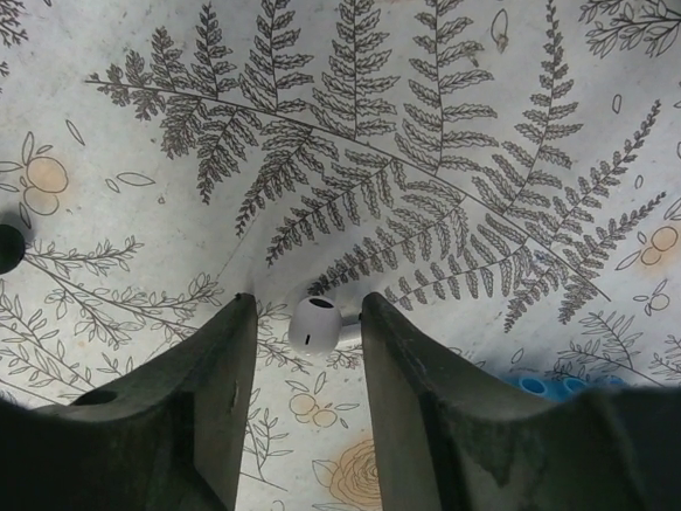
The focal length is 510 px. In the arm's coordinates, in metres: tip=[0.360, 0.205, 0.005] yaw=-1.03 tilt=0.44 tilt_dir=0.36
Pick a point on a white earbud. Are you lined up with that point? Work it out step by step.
White earbud: at (321, 330)
Where the gripper would land: (308, 301)
Gap right in the image ≈ 0.003 m
Gap up in the image ≈ -0.007 m
Image right, in the arm's axes = (cos(yaw), sin(yaw)) = (cos(-1.03), sin(-1.03)) = (0.515, -0.857)
Image up, in the arm's axes = (-sin(yaw), cos(yaw)) = (0.857, 0.515)
Move = gap right * image right + gap up * image up = 0.003 * (0.515, -0.857) + (-0.007) * (0.857, 0.515) = (-0.004, -0.006) m
Target = tip + move = (0.360, 0.205) + (-0.004, -0.006) = (0.356, 0.199) m
Length of the move = sqrt((-0.004)^2 + (-0.006)^2) = 0.007 m
Lined up (within 0.02 m)? 0.007 < 0.02, so yes
